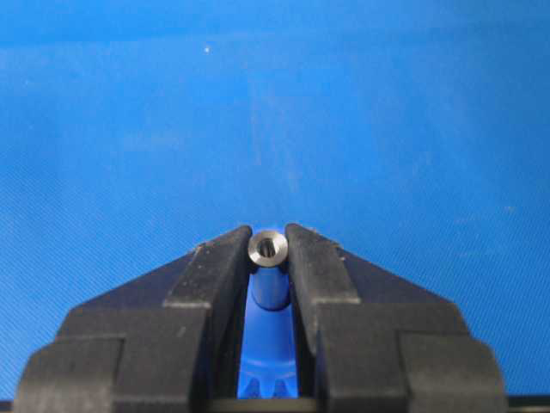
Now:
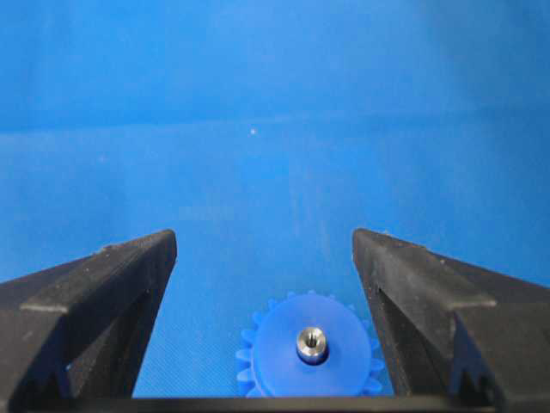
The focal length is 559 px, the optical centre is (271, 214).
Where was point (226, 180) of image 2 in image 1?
[177, 104]
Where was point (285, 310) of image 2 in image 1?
hidden
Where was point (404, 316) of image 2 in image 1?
on the gripper
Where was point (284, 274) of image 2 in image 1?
[243, 211]
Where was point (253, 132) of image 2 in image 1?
[207, 49]
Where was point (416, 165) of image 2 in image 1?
[398, 89]
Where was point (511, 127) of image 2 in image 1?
[506, 48]
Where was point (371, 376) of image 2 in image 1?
hidden
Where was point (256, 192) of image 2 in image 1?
[212, 118]
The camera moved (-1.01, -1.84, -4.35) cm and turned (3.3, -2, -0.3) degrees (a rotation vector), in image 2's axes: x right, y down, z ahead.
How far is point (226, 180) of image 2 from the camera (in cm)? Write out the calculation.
Match in image 1: (177, 104)
Lens distortion: small
Without the rotation = (177, 104) rotated by (-3.3, 2, 0.3) degrees = (198, 137)
Disparity in y = 137 - 180 = -43 px
Pixels from centre = 137 - 214 = -77 px
Depth = (focal length * move down - pixels from centre * move ahead) / disparity = (559 * (-1.84) - (-77) * (-4.35)) / (-43) = (-1028.56 - 334.95) / (-43) = -1363.51 / (-43) = 31.7 cm
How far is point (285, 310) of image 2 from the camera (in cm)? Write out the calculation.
Match in image 1: hidden, so can't triangulate
Depth by eye ~ 23.4 cm
